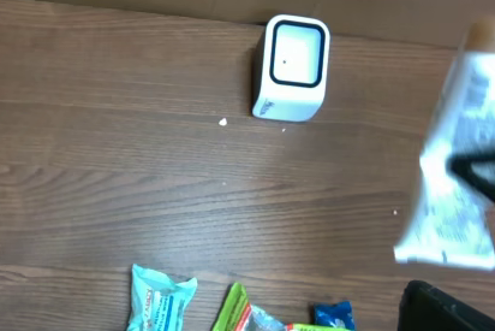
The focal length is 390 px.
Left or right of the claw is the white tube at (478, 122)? right
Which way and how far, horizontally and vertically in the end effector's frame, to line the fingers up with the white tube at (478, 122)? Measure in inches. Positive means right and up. 8.4, -1.0
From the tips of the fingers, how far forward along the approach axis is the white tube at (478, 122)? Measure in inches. 7.9
